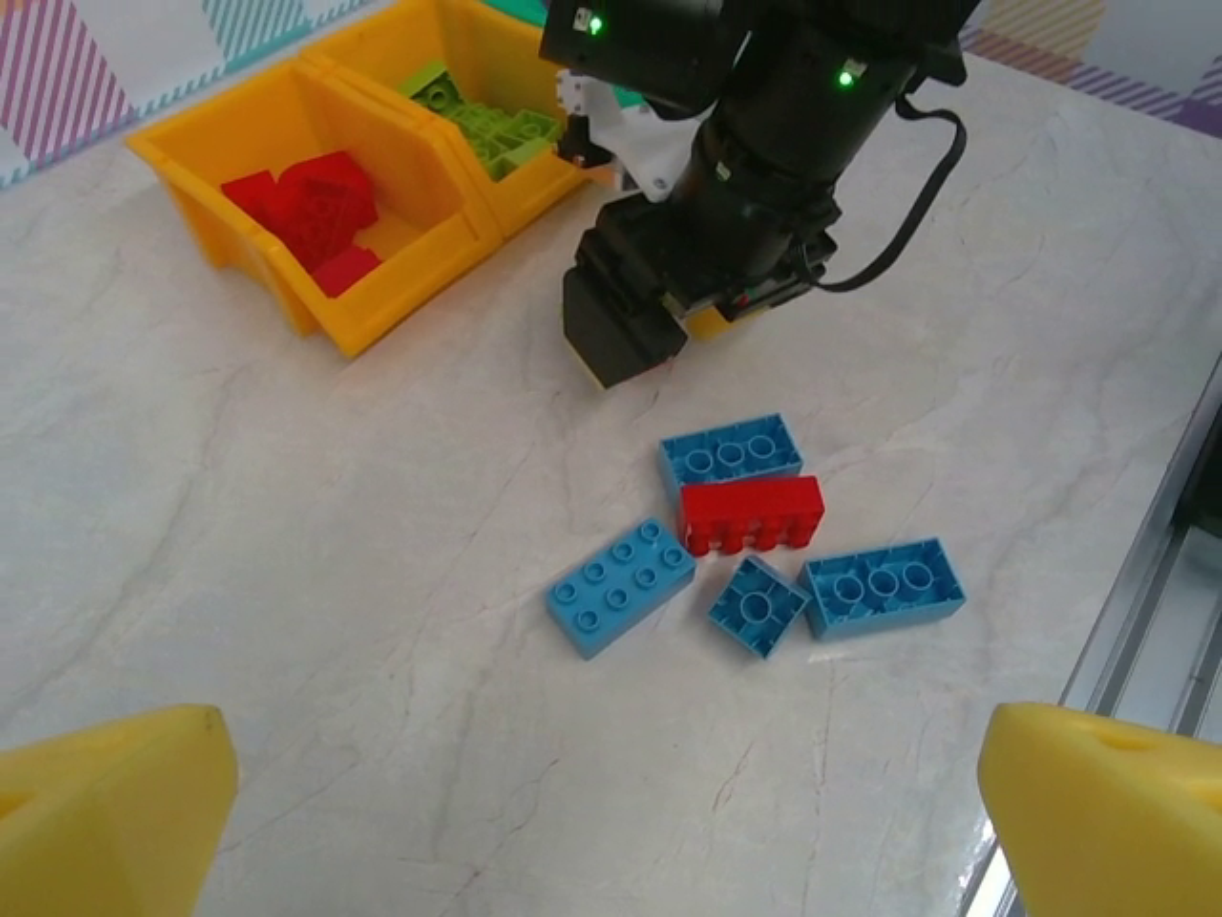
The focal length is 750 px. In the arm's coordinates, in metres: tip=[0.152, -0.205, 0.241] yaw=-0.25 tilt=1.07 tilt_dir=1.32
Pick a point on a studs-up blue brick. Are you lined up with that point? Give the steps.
Studs-up blue brick: at (646, 568)
Going straight down, the gripper lands at: (607, 904)
Offset right in the picture ≈ 0.019 m
Offset up in the picture ≈ 0.128 m
Picture right, in the arm's axes = (cos(yaw), sin(yaw)) = (cos(-0.25), sin(-0.25)) = (0.969, -0.247)
Picture up, in the arm's axes = (-sin(yaw), cos(yaw)) = (0.247, 0.969)
Move = offset right × picture right + offset up × picture up = 0.019 × (0.969, -0.247) + 0.128 × (0.247, 0.969) = (0.050, 0.119) m
Goal = tip + move = (0.152, -0.205) + (0.050, 0.119) = (0.202, -0.086) m
Distance to move = √(0.050² + 0.119²) = 0.129 m
Lined up (within 0.02 m)? 0.129 ≥ 0.02, so no
